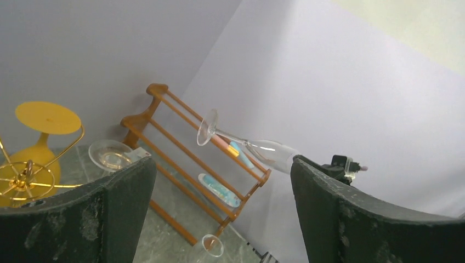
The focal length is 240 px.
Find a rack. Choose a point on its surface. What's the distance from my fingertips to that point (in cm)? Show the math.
Where the fingertips would meet: at (222, 160), depth ~ 14.9 cm
Rack: at (134, 123), depth ~ 82.6 cm
Ahead = object depth - fingertip depth = 82.6 - 14.9 = 67.7 cm
Right of the fingertips ~ -33.4 cm
Down from the fingertips ~ -5.3 cm
Straight-line distance = sqrt(ahead**2 + right**2 + down**2) = sqrt(67.7**2 + (-33.4)**2 + (-5.3)**2) = 75.7 cm
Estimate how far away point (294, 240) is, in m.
0.890
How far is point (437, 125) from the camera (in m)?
0.698
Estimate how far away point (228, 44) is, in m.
0.950
